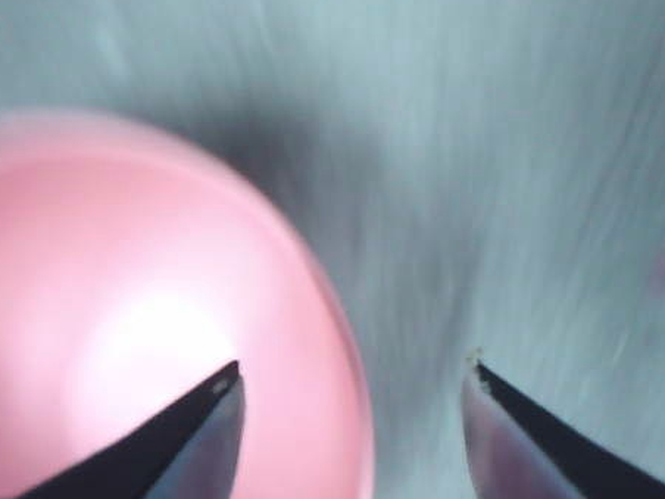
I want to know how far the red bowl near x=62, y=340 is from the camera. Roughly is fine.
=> roughly 9 inches
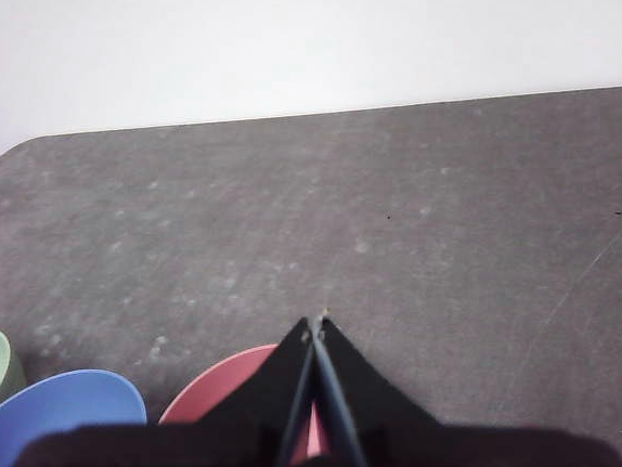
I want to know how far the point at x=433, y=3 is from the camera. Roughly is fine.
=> roughly 26 inches
